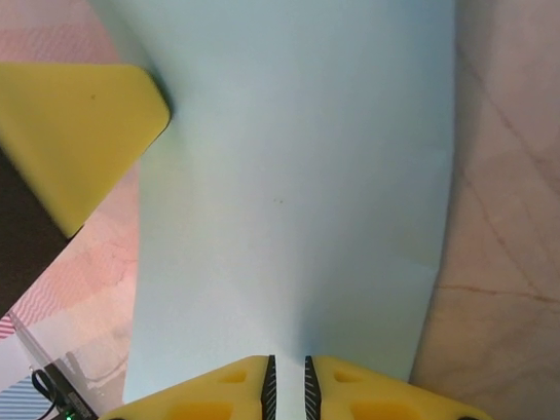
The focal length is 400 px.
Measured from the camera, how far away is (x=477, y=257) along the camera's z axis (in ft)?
0.20

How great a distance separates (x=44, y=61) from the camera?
14.8 centimetres

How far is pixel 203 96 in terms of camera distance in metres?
0.09

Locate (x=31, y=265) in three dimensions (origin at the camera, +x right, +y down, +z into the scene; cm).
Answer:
(-4.9, 1.1, 7.8)

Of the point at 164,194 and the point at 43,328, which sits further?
the point at 43,328

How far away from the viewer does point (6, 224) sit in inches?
2.92

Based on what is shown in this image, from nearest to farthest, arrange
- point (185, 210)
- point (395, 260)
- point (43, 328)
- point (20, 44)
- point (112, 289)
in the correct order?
point (395, 260) → point (185, 210) → point (20, 44) → point (112, 289) → point (43, 328)

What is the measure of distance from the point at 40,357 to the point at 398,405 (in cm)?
59.2

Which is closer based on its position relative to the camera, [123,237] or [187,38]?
[187,38]

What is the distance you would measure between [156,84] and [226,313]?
68 mm

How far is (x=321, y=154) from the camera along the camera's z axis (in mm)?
75

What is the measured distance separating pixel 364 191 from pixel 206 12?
48mm

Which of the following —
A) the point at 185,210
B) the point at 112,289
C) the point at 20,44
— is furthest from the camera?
the point at 112,289

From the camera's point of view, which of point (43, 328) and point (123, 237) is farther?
point (43, 328)

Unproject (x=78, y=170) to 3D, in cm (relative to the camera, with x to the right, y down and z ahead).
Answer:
(-4.0, -0.8, 8.1)

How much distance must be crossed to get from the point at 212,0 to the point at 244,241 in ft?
0.18

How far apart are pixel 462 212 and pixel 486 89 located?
1.8 centimetres

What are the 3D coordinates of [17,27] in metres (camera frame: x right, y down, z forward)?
(-0.099, -0.069, 0.154)

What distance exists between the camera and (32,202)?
76 mm

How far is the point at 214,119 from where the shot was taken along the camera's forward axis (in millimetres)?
92

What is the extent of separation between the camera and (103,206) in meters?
0.16

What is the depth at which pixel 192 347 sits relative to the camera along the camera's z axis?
152 mm
